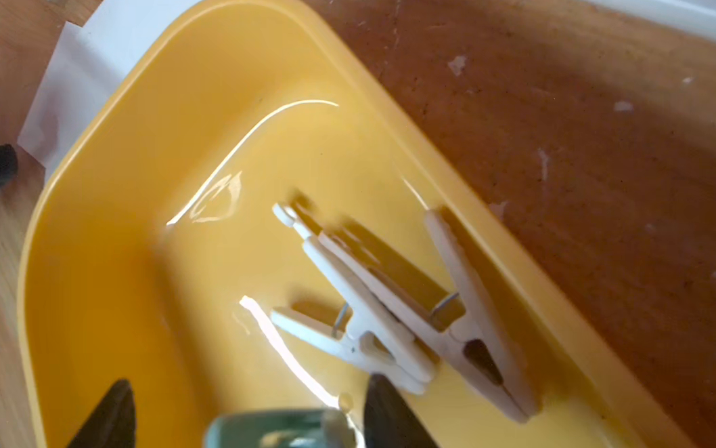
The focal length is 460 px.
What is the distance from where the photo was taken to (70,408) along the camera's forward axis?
16.4 centimetres

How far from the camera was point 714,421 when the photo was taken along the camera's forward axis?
0.148 m

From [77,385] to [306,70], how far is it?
147 mm

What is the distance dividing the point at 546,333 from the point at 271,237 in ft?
0.395

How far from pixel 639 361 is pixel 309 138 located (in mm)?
122

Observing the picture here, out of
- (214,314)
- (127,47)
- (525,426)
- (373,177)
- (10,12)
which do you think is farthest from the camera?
(10,12)

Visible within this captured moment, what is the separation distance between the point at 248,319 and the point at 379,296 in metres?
0.066

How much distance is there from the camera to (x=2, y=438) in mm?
269

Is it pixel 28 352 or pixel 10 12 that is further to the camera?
pixel 10 12

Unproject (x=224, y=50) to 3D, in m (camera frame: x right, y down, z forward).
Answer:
(-0.050, -0.061, 0.159)

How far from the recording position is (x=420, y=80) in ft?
0.590

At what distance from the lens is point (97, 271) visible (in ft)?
0.635

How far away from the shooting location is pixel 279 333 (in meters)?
0.194

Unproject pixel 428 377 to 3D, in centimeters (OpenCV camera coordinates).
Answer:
(2.0, 4.3, 16.0)

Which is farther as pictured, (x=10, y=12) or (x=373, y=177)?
(x=10, y=12)

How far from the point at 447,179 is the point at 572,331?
0.033 meters

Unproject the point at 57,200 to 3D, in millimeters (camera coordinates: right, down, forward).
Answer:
(-125, -8, 170)

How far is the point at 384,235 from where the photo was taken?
0.587 ft

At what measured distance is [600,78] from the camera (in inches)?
6.24

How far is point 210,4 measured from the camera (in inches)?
5.55

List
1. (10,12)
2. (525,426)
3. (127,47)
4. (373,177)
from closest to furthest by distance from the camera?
(525,426) < (373,177) < (127,47) < (10,12)

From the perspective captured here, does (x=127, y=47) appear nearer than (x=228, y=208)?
No
